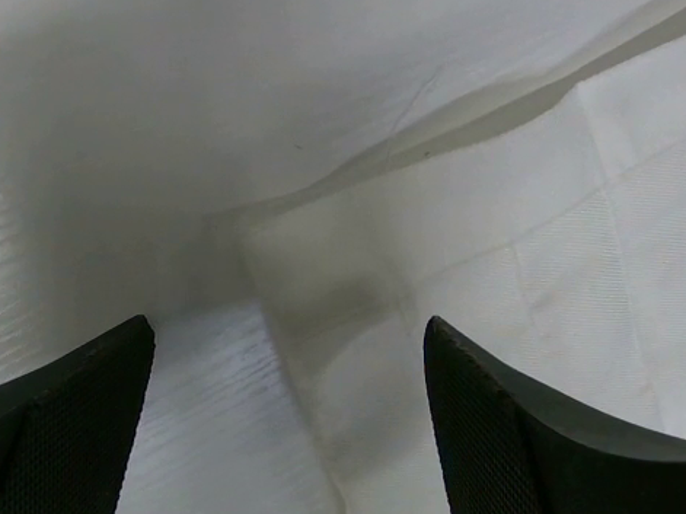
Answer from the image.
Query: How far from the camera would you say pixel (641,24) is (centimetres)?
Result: approx. 17.2 centimetres
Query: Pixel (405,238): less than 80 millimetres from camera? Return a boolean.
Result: false
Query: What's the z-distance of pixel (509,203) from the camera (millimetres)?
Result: approx. 167 millimetres
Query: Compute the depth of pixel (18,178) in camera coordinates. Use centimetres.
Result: approx. 12.6 centimetres
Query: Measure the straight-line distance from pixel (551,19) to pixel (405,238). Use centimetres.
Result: approx. 7.2 centimetres
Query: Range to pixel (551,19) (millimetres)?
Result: approx. 161 millimetres
